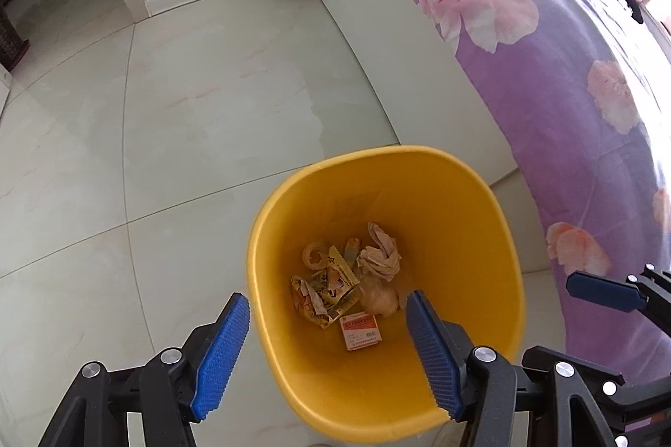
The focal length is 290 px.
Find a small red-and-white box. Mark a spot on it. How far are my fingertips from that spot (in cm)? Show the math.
Where the fingertips would meet: at (328, 299), depth ≈ 13.1 cm
Small red-and-white box: at (360, 327), depth ≈ 38.9 cm
Ahead = object depth − fingertip depth = 38.9 − 13.1 = 25.8 cm
Right of the fingertips ≈ 4.4 cm
Down from the fingertips ≈ 11.0 cm
Distance = √(ahead² + right² + down²) = √(25.8² + 4.4² + 11.0²) = 28.4 cm
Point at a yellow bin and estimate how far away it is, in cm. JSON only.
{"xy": [426, 199], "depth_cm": 29.1}
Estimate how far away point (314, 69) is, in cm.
69.9
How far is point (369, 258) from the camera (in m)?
0.372
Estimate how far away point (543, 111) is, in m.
0.214
